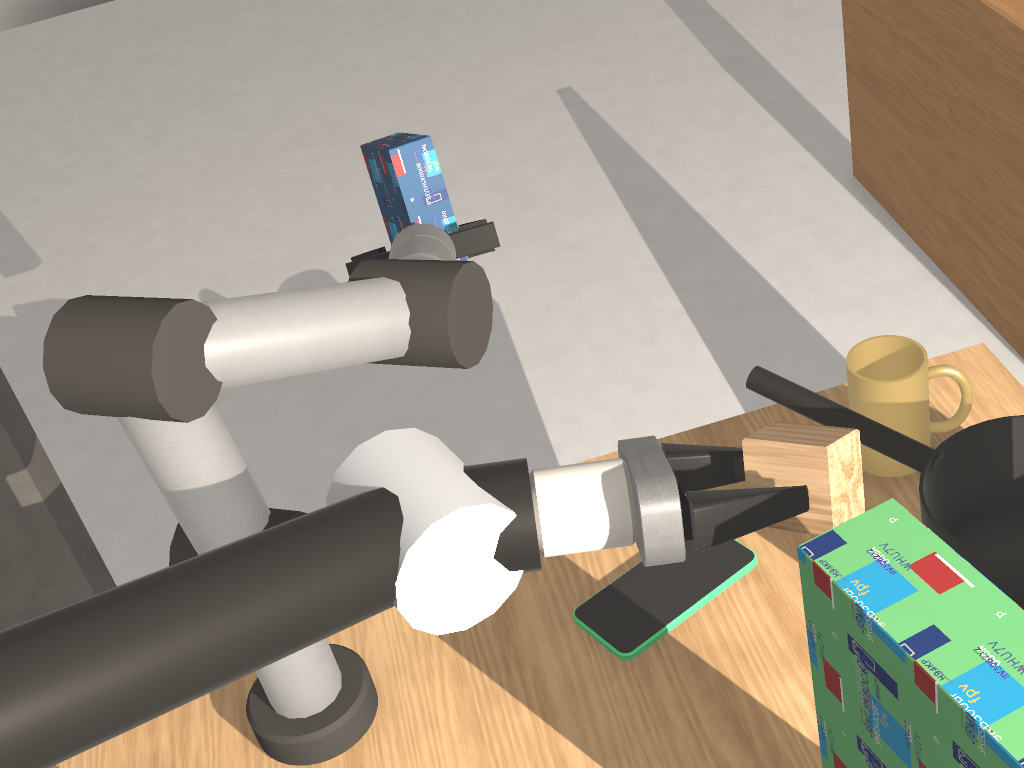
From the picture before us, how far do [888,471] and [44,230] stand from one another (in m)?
2.919

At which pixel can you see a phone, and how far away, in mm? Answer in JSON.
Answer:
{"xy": [660, 597], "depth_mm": 1149}

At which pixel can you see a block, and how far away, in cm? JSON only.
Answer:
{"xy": [809, 466], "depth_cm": 85.5}

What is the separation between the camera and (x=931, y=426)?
121.6 cm

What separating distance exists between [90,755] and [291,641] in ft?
1.555

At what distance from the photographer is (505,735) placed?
1.078 m

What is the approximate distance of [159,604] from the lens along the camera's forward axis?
71.8 cm

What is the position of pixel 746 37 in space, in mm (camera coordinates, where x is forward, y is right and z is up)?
(3685, 626, 925)

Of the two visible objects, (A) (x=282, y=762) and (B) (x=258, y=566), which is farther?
(A) (x=282, y=762)

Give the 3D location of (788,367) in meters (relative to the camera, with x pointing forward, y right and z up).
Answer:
(2.527, 0.506, 0.030)

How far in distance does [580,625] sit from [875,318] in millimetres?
1605

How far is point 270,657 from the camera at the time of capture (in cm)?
76.5

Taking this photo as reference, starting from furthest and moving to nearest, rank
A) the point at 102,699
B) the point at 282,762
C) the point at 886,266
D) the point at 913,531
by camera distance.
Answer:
the point at 886,266, the point at 282,762, the point at 913,531, the point at 102,699

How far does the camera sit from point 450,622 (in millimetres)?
859

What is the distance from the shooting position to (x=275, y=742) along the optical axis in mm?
1080

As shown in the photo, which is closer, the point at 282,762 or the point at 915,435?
the point at 282,762

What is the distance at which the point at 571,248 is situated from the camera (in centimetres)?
301.4

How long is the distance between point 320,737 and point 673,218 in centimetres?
211.4

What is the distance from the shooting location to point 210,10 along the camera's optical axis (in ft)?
15.570
